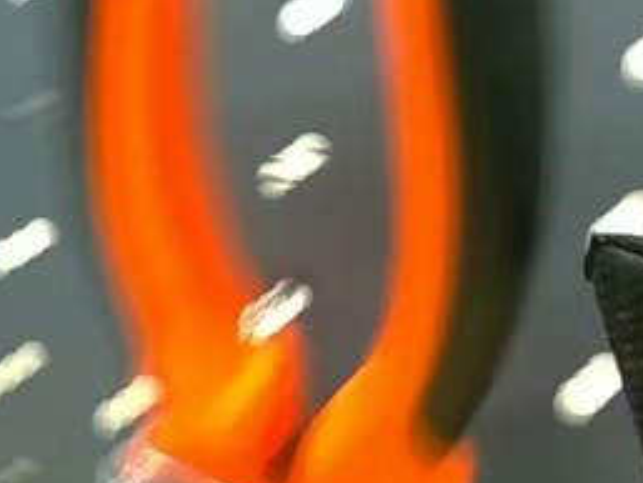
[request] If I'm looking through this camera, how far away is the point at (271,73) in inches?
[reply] About 5.5 inches.
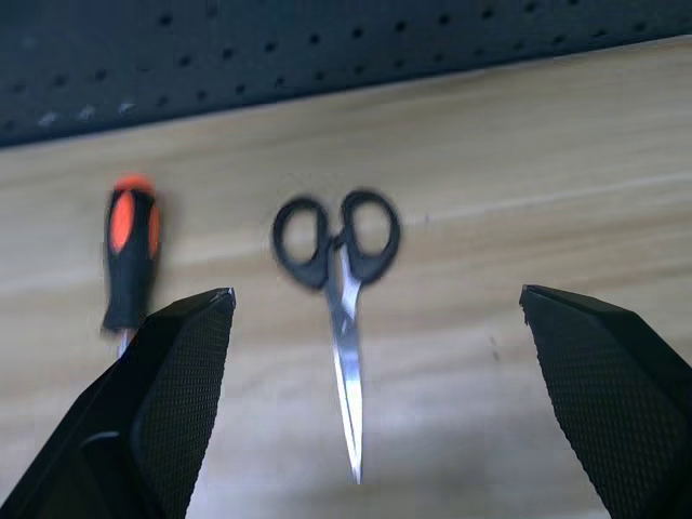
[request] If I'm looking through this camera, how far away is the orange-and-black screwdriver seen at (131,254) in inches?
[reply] About 8.7 inches.
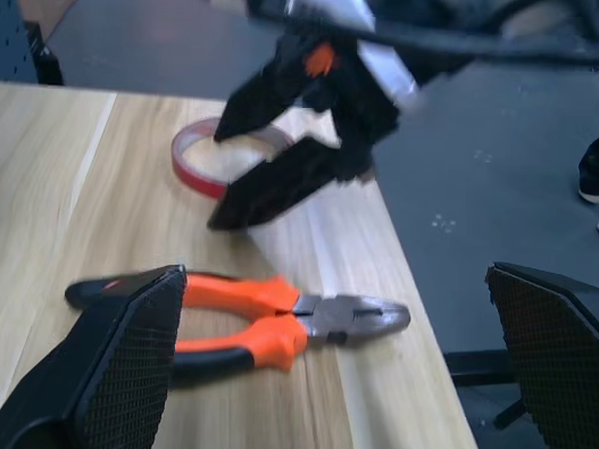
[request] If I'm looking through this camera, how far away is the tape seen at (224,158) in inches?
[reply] About 12.4 inches.
